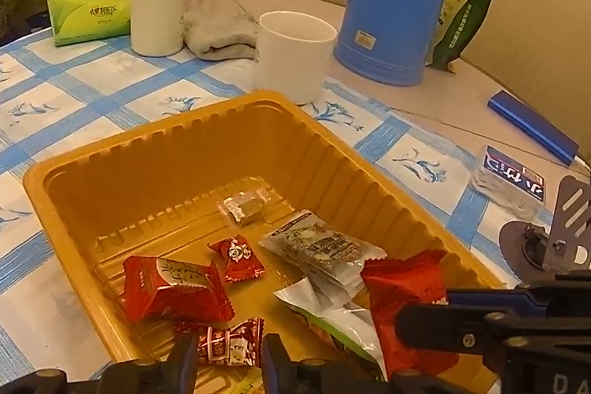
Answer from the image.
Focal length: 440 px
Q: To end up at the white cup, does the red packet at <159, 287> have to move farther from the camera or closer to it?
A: farther
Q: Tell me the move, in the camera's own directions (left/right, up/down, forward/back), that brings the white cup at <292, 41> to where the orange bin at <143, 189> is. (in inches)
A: left: 4.9 in / down: 6.1 in / back: 3.0 in
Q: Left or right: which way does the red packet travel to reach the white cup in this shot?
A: right
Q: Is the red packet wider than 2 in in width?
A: nope
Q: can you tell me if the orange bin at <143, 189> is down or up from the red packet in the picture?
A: up
